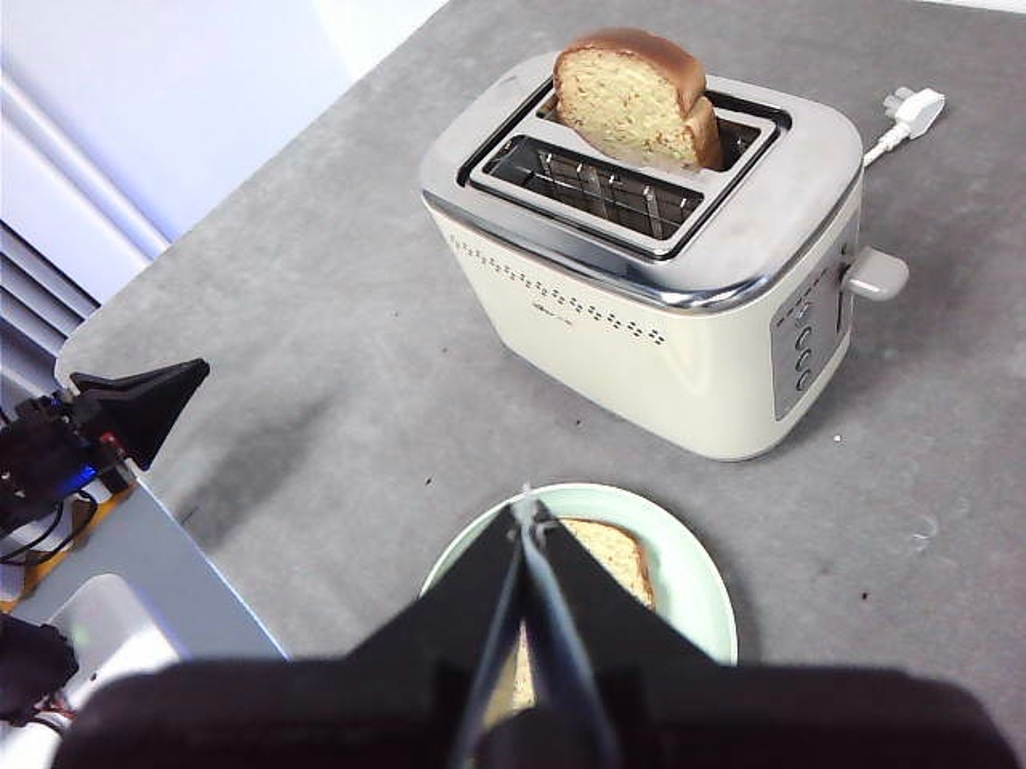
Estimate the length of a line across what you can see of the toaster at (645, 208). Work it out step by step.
Real span ≈ 29.2 cm
Edges: (488, 87), (840, 358)
Span in the image = √((840 - 488)² + (358 - 87)²) = 444 px
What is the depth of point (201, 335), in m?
0.729
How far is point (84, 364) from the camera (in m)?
0.761
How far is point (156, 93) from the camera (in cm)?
133.0
